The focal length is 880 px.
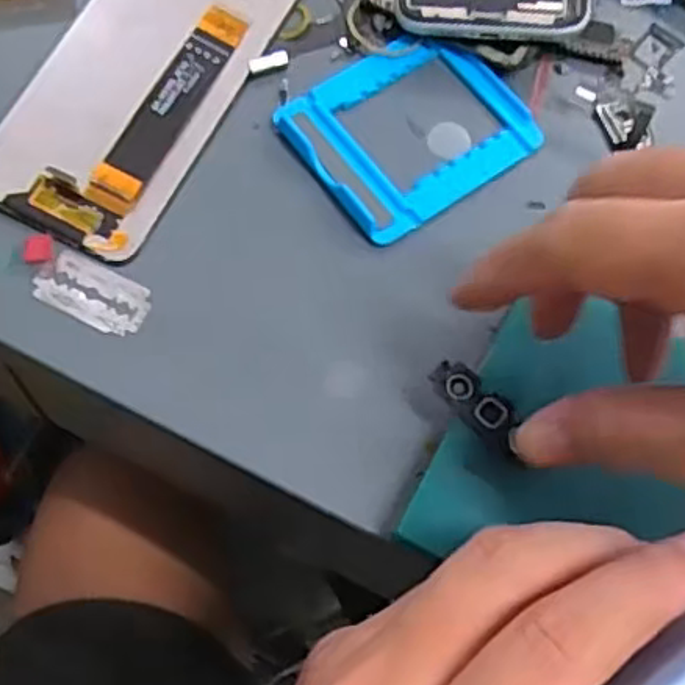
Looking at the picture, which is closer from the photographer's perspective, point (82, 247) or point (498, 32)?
point (82, 247)

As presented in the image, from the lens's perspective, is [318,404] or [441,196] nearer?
[318,404]

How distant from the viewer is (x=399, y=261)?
32.8 cm

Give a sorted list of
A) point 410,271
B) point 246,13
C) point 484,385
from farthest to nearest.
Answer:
point 246,13 > point 410,271 > point 484,385

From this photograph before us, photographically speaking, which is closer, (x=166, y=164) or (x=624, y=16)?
(x=166, y=164)

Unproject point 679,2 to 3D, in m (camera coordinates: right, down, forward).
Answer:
(0.138, -0.139, 0.382)

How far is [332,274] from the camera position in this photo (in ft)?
1.074

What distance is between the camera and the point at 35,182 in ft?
1.055

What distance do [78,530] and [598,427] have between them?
0.381m

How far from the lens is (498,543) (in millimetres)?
219

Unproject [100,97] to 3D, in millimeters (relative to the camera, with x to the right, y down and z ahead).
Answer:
(-91, -92, 332)

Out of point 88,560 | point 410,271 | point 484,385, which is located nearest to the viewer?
point 484,385

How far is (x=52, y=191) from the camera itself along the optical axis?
0.321 metres

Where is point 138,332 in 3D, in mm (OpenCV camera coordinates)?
(-72, -4, 309)

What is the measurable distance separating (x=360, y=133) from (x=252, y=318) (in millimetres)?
87

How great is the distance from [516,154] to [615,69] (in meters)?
0.060

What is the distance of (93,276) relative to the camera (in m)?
0.315

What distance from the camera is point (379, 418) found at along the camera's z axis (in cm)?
30.3

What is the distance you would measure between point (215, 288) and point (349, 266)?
5.0 cm

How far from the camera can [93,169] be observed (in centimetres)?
32.2

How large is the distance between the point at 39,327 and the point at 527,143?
0.195m

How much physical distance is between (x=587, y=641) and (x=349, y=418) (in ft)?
0.410

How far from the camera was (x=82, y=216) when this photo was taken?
1.050 feet
